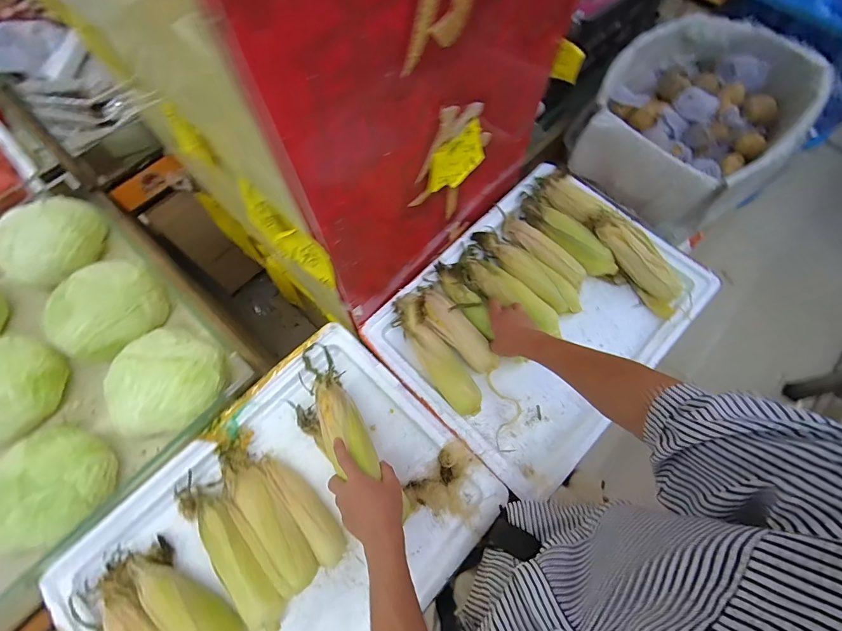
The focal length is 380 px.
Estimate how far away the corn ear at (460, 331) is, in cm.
72.4
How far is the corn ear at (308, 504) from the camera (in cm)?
61.9
